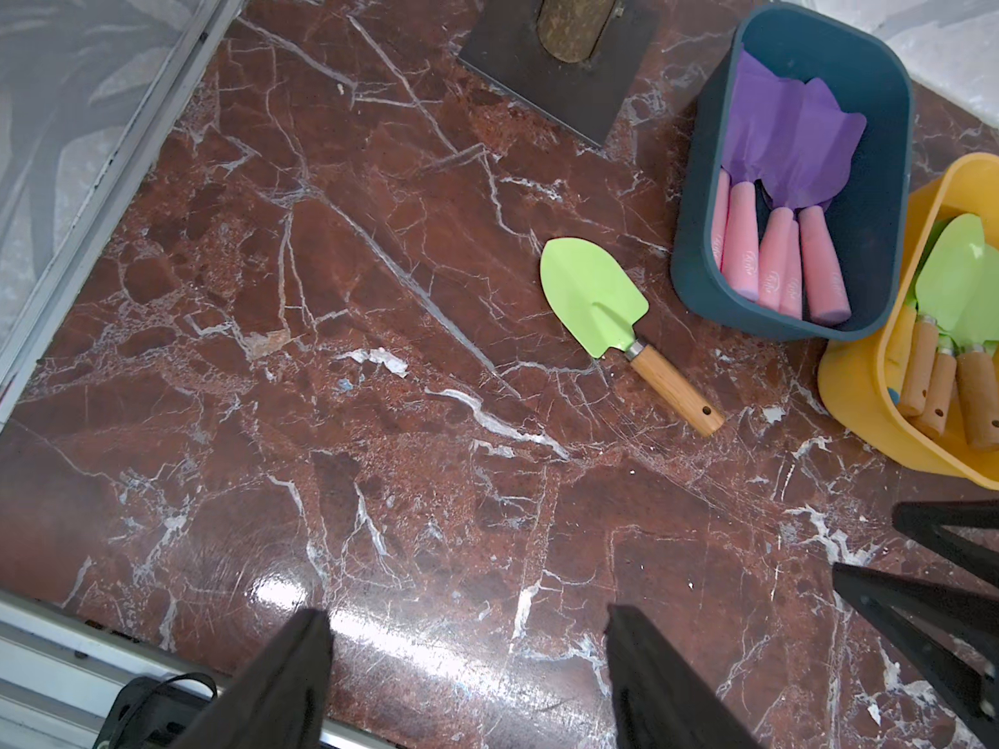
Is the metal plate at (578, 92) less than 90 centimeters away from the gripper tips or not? Yep
